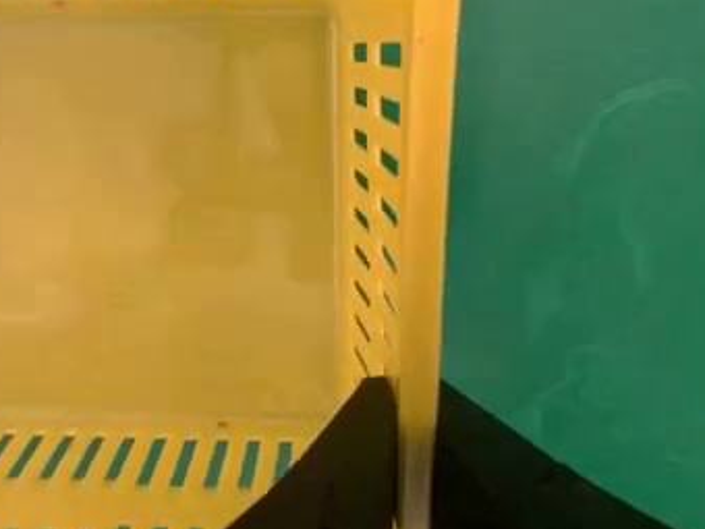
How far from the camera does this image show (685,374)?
15.7 centimetres

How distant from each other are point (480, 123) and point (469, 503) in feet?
0.291

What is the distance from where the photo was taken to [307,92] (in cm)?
13.9

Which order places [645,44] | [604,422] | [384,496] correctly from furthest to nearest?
[604,422] → [645,44] → [384,496]

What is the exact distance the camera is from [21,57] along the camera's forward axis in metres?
0.136

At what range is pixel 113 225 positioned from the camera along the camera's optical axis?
0.147 m

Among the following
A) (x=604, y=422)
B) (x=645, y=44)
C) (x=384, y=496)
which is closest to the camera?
(x=384, y=496)

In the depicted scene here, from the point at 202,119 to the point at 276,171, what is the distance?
0.019 m

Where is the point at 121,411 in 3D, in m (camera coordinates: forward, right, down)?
(0.163, -0.057, 0.036)

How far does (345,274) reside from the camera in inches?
5.87

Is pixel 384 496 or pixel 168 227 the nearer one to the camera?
pixel 384 496

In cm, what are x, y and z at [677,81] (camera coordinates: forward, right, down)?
(13.7, 6.5, -3.7)

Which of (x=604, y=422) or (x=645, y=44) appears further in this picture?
(x=604, y=422)

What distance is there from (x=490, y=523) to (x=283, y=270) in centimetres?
9.2

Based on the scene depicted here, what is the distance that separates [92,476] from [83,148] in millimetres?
74

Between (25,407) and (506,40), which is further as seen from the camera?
(25,407)

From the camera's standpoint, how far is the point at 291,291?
15.2 cm

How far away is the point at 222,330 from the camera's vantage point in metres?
0.155

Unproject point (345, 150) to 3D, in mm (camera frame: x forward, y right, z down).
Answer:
(139, -2, -23)

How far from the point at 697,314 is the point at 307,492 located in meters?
0.120

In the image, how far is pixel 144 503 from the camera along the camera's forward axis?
0.145 metres

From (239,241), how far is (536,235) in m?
0.065

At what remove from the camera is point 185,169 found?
0.143 meters
